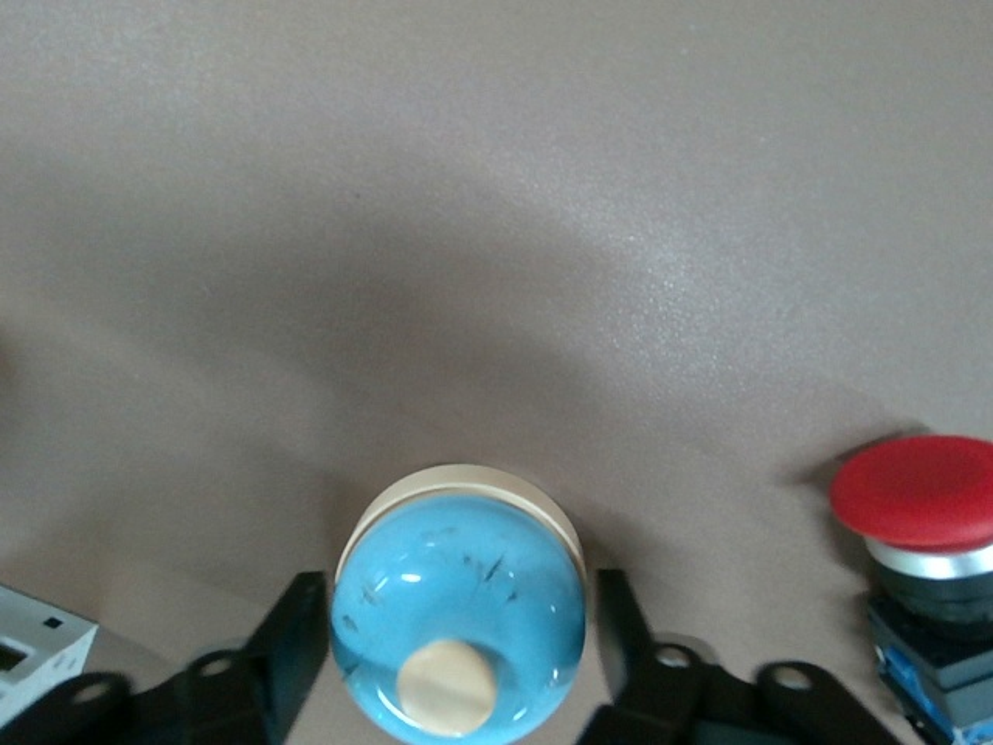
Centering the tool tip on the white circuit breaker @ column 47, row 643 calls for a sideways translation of 4.0in to the left.
